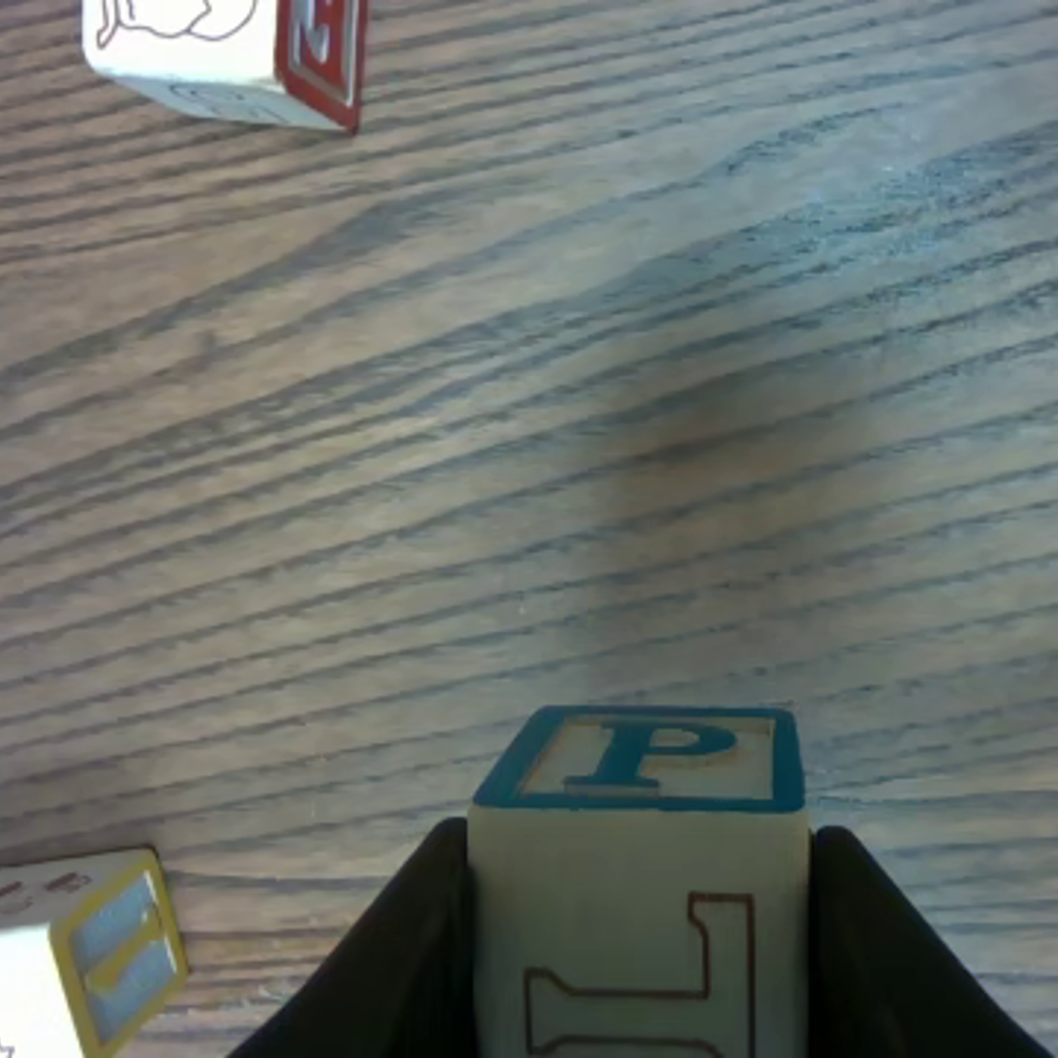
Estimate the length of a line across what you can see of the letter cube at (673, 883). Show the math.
Real size ≈ 2.8 cm
Endpoints: (474, 883), (806, 883)
Size in the image = 806 - 474 = 332 px
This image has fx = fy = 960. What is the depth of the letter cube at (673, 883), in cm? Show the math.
Distance from the camera = focal length × real size / size in the image = 960 × 2.8 / 332 = 8.1 cm
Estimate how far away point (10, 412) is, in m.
0.184
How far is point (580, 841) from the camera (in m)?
0.079
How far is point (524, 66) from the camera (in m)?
0.166
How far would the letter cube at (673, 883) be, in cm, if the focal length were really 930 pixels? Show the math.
Distance from the camera = focal length × real size / size in the image = 930 × 2.8 / 332 = 7.8 cm
